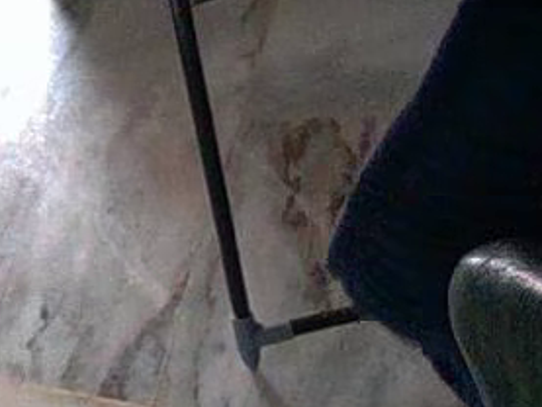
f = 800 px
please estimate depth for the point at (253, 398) 30.7 in
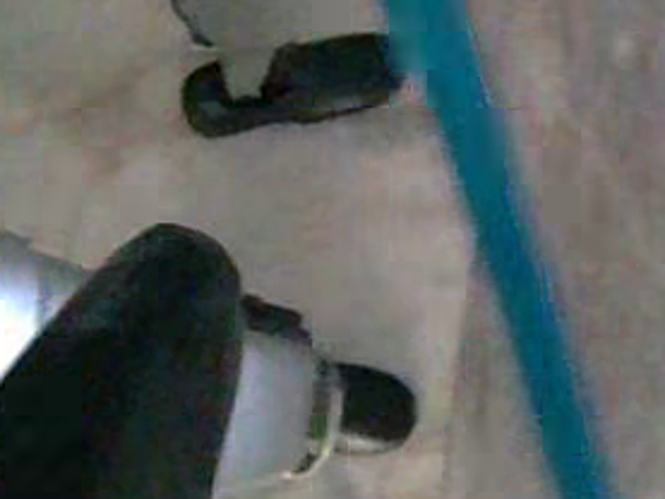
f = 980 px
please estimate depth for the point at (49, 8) 34.6 in
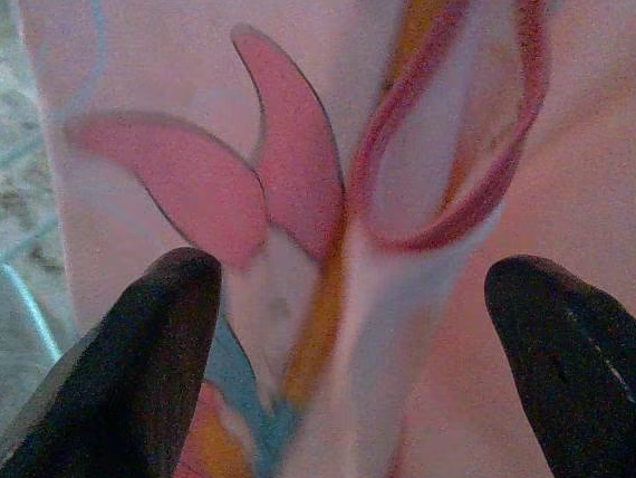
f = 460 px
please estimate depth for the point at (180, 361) 2.9 in
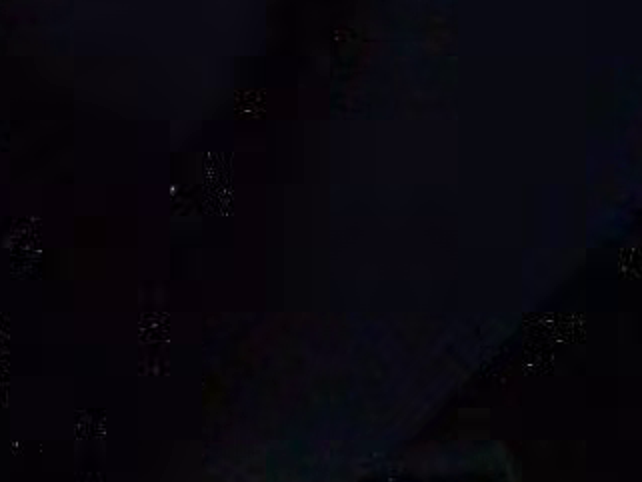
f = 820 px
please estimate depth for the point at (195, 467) 3.3 in
